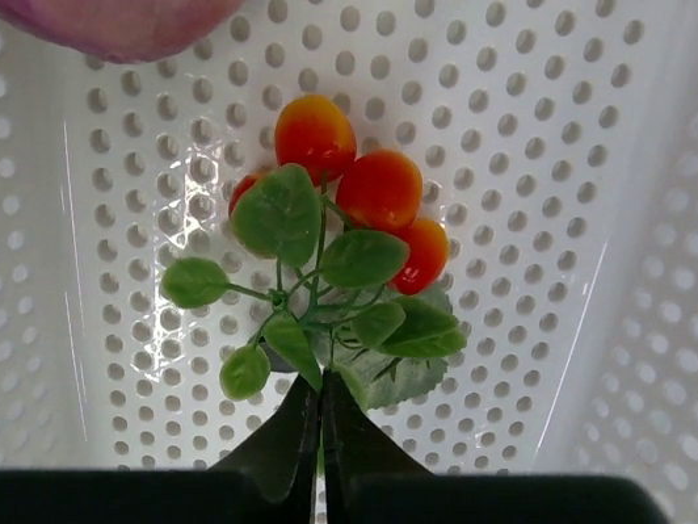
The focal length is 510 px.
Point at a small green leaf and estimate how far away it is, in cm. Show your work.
Pixel: (246, 371)
Endpoints: (225, 393), (264, 354)
Apparent size = √((264 - 225)² + (393 - 354)²) = 55 px
Physical size ≈ 1.6 cm
Distance from the camera = focal length · physical size / apparent size = 510 · 1.6 / 55 = 14.8 cm
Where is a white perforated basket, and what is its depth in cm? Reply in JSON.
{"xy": [575, 130], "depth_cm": 16.3}
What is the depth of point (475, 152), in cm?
16.5
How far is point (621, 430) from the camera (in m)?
0.180
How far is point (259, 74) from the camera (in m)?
0.155
